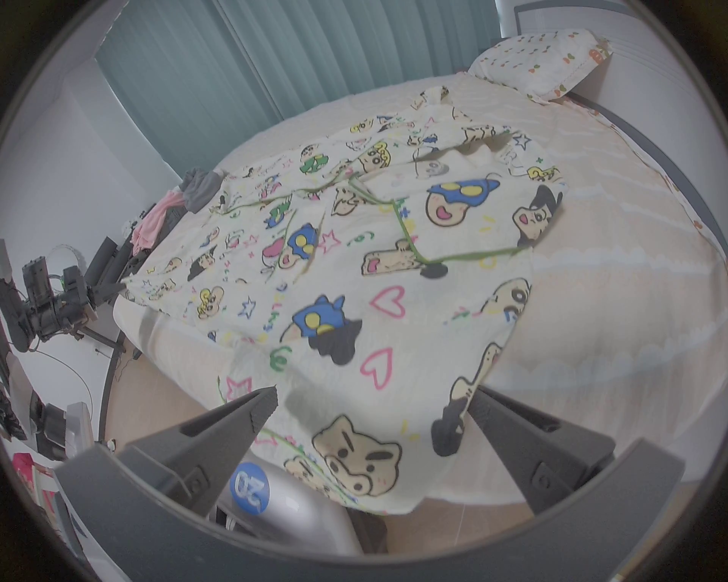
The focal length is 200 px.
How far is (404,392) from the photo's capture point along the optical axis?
0.309 feet

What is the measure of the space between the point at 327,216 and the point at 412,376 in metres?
0.15

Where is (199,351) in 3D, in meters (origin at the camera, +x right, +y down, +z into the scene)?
(-0.173, 0.063, 0.165)

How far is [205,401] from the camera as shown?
5.97 inches

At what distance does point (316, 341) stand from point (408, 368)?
0.06 m

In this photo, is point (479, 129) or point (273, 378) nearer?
point (273, 378)

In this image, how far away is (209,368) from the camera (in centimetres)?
15.1

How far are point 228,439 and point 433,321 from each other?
0.11 metres

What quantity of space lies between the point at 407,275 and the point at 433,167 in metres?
0.15

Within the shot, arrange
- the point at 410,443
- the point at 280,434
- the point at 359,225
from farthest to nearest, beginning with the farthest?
the point at 359,225, the point at 280,434, the point at 410,443

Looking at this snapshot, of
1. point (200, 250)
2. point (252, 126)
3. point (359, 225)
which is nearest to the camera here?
point (359, 225)

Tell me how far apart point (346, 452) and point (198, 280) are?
264 mm

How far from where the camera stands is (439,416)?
82 millimetres

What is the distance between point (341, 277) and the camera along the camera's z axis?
142 mm

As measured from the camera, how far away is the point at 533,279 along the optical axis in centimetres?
9.9

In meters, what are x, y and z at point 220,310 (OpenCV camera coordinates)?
(-0.149, 0.020, 0.178)

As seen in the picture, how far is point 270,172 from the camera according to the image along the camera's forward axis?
0.35m

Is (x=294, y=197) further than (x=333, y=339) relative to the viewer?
Yes

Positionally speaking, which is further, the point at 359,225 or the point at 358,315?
the point at 359,225

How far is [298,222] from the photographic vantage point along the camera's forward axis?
7.57 inches

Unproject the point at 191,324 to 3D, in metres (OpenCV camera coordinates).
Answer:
(-0.203, 0.038, 0.185)

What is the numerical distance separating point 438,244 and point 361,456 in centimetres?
13.3

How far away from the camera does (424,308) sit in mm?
110
